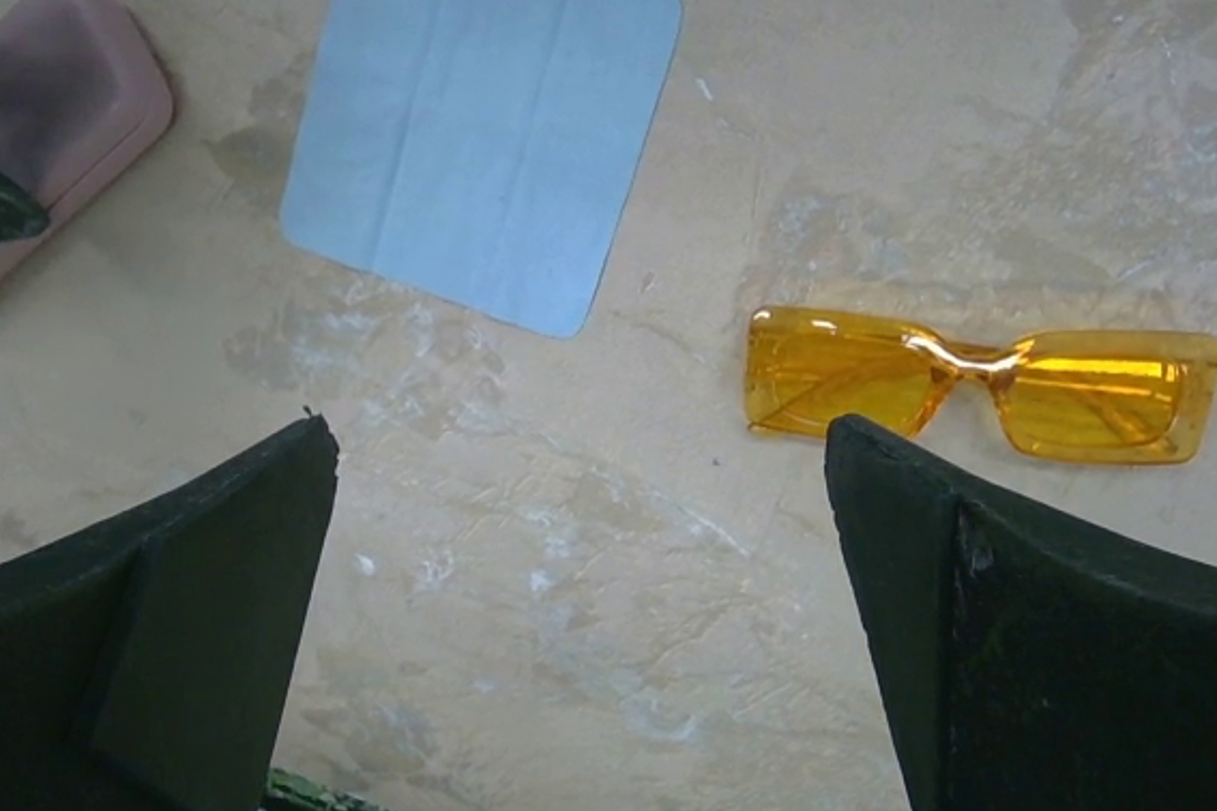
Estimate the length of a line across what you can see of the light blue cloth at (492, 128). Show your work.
Physical size ≈ 13.8 cm
Endpoints: (313, 79), (636, 169)
Apparent size = √((636 − 313)² + (169 − 79)²) = 335 px
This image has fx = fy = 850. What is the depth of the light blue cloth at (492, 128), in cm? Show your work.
Distance = focal length × physical size ÷ apparent size = 850 × 13.8 ÷ 335 = 35.0 cm
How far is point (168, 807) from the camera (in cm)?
9.3
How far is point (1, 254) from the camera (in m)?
0.36
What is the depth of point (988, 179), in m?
0.29
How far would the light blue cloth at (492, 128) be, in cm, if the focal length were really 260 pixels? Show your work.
Distance = focal length × physical size ÷ apparent size = 260 × 13.8 ÷ 335 = 10.7 cm
